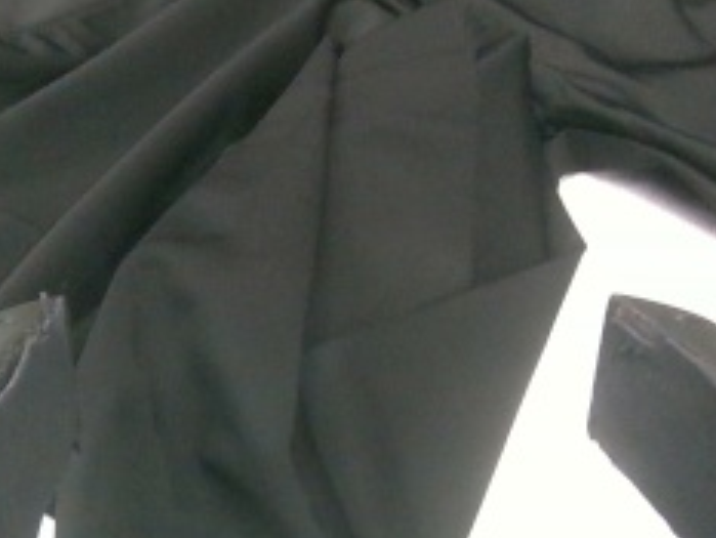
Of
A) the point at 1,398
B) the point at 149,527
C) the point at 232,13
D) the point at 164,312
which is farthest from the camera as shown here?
the point at 232,13

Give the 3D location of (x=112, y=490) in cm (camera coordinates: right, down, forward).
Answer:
(-5.4, 4.9, 13.9)

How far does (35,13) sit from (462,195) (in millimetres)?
151

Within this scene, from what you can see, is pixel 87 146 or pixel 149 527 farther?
pixel 87 146

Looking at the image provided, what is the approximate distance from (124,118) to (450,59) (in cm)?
11.6

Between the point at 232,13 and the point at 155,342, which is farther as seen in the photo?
the point at 232,13

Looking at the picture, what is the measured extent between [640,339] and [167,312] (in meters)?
0.113

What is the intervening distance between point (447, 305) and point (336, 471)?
5.7cm

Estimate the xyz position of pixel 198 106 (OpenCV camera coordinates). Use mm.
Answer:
(-50, -51, 205)

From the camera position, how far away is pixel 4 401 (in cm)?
7.1

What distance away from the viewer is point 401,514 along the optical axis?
158 millimetres

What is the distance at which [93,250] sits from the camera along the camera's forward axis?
17.2 centimetres

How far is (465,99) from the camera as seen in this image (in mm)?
236

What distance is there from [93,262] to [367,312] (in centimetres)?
7.5

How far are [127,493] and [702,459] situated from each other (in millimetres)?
112

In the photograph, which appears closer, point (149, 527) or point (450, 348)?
point (149, 527)

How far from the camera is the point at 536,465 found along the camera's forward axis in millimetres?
166

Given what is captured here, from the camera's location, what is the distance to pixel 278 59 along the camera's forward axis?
0.746 feet

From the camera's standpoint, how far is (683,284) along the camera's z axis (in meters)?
0.215

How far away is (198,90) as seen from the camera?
20.9 cm

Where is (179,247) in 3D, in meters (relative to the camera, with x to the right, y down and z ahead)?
(-0.048, -0.006, 0.175)

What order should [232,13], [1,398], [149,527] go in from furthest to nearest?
[232,13], [149,527], [1,398]

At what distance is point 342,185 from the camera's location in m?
0.207
